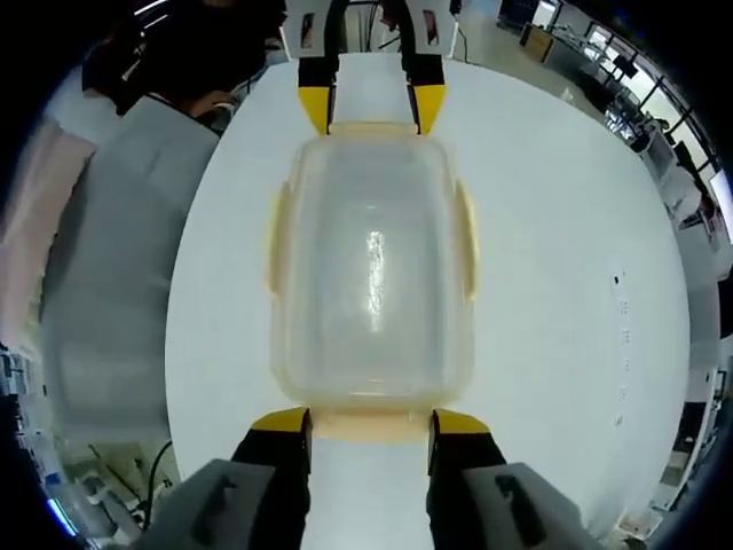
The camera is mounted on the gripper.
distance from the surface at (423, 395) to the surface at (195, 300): 0.245 meters
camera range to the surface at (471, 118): 0.258 meters
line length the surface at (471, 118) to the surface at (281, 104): 0.291 meters
